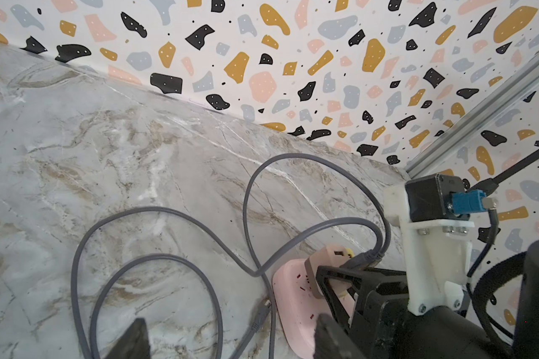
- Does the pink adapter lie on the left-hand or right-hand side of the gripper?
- Right.
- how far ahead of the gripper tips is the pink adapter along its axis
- 151 millimetres.
